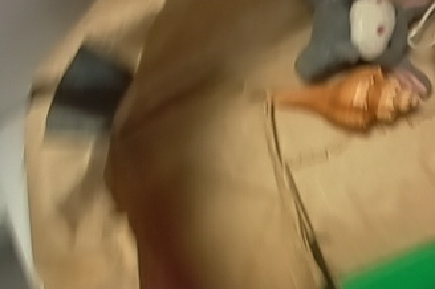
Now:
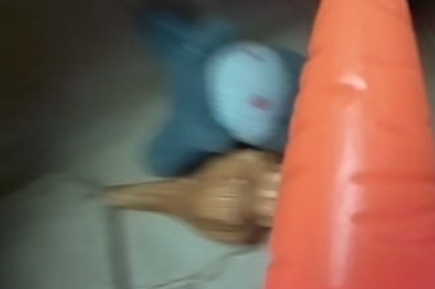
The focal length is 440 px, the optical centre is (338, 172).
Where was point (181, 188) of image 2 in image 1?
[319, 91]
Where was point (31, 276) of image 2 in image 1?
[213, 151]
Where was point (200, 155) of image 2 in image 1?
[333, 68]
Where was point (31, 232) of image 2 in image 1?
[213, 121]
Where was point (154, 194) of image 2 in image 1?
[300, 94]
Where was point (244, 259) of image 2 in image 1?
[358, 137]
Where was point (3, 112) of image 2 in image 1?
[201, 38]
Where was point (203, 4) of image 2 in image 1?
out of view
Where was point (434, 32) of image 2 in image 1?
out of view
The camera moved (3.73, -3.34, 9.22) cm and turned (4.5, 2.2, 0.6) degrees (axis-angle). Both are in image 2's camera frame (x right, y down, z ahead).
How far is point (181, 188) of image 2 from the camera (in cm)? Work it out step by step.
Same point in image 1: (319, 91)
Lens distortion: small
Without the rotation = (319, 91) rotated by (-4.5, -2.2, -0.6) degrees = (302, 126)
Shift in x = 302 - 181 = 121 px
Pixels from centre = 302 - 338 = -36 px
Depth = (focal length * move right - pixels from centre * move ahead) / shift = (440 * 3.73 - (-36) * 9.22) / 121 = (1641.2 - (-331.92)) / 121 = 1973.12 / 121 = 16.3 cm
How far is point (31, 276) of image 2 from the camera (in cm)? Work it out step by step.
Same point in image 1: (213, 151)
Lens distortion: too large to triangulate
Depth by eye ≈ 16.6 cm
